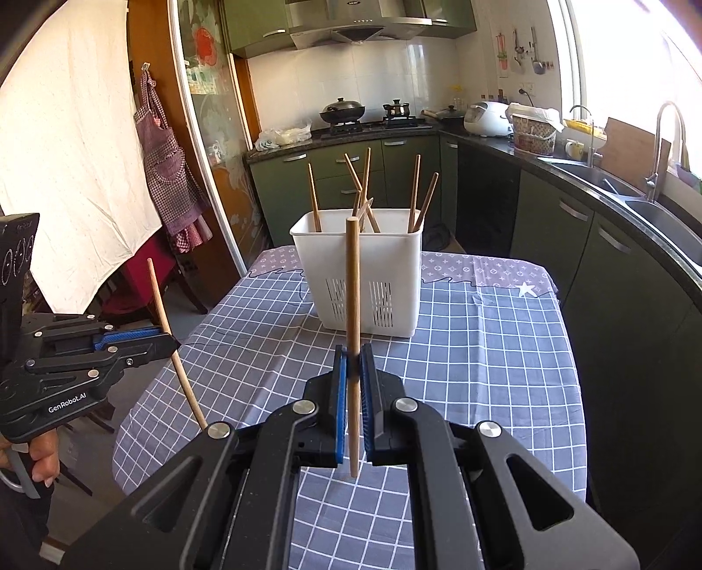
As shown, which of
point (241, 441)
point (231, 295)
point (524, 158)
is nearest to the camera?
point (241, 441)

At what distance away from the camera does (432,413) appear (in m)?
0.074

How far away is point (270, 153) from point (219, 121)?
1.391ft

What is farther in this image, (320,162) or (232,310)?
(320,162)

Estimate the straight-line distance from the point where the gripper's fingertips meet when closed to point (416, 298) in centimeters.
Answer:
19.3

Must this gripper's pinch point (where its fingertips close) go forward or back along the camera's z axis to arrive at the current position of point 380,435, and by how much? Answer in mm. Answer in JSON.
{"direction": "back", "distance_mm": 58}

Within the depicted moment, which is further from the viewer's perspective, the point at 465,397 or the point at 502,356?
the point at 502,356

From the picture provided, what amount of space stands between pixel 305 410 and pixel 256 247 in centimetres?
172.0

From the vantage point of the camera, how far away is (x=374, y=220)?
308 millimetres

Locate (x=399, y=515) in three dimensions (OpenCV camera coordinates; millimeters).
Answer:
(47, 209, 181)

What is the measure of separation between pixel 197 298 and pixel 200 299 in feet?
0.124

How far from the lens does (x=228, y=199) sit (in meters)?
1.314

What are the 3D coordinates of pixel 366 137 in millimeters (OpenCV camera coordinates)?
(108, -957, 1511)

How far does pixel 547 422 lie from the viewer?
0.213 m

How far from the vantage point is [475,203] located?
4.292 ft

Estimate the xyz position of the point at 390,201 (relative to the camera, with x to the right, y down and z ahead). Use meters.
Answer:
(0.292, -0.618, 1.808)

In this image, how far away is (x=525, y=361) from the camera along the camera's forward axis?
285mm

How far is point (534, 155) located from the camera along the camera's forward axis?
815 millimetres

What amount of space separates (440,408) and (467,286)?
21.8 cm

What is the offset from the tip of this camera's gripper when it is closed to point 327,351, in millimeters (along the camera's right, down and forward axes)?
(-29, 47, 225)

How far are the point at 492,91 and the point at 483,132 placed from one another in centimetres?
62.0

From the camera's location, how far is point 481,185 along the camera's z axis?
1167 millimetres

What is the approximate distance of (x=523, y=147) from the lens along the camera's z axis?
0.861m

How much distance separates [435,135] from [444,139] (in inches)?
4.01

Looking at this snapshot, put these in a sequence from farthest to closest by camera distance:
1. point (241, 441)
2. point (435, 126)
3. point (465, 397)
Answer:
point (435, 126) > point (465, 397) > point (241, 441)

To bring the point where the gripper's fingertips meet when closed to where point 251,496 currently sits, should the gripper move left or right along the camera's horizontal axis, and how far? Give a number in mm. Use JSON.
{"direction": "left", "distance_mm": 23}

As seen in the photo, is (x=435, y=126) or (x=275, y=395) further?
(x=435, y=126)
